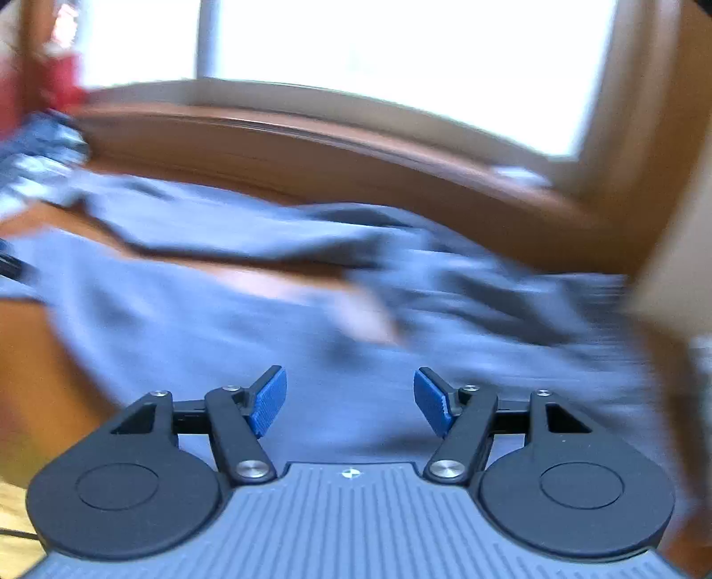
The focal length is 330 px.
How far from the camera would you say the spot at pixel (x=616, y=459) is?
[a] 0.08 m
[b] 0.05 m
b
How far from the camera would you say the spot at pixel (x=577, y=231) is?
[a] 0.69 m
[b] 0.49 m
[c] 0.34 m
c
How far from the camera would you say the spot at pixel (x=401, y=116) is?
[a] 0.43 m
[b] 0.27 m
a
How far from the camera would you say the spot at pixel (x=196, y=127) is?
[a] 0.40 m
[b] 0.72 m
a
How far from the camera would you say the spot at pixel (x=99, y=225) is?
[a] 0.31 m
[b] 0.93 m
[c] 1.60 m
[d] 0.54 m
a
